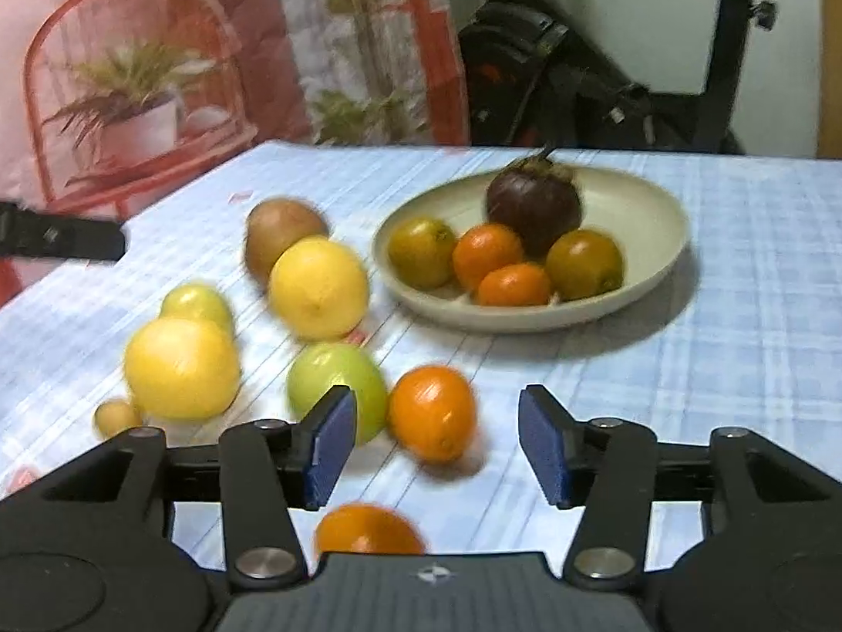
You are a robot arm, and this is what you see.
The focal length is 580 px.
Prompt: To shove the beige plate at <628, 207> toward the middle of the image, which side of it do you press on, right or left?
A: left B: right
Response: B

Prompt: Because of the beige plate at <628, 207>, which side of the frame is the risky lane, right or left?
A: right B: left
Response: A

